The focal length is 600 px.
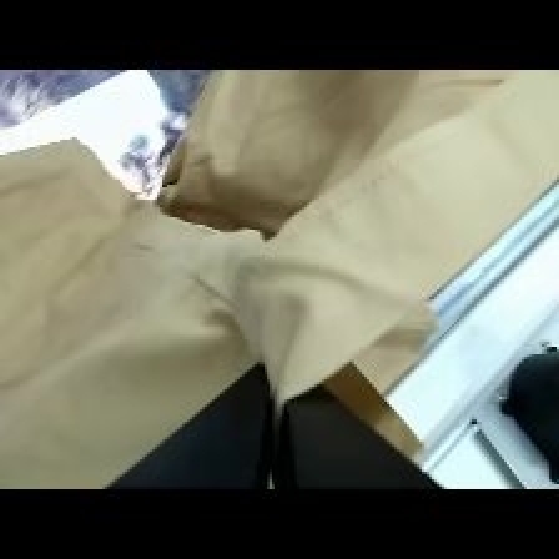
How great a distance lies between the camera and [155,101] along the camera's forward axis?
605mm

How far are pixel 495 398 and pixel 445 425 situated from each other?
0.229ft

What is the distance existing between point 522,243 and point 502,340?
0.130 m

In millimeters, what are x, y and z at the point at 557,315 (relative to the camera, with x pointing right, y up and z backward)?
(362, -32, -730)

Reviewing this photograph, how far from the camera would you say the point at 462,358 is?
681 mm

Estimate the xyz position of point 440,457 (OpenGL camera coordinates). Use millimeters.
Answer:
(192, -181, -642)

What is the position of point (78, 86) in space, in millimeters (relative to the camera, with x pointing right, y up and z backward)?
(-177, 197, -581)

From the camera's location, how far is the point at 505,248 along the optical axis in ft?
2.408

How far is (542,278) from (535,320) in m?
0.057

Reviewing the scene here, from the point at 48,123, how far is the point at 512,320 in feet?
1.828

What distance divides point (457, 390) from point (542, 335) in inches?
5.44

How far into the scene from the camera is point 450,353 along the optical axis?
2.221ft

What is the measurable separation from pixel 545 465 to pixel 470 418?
0.101 meters

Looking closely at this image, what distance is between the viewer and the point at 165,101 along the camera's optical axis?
608 mm

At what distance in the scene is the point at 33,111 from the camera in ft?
1.843

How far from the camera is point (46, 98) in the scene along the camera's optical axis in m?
0.569

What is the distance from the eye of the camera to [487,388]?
2.223 ft

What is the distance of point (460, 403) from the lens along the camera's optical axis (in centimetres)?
66.7
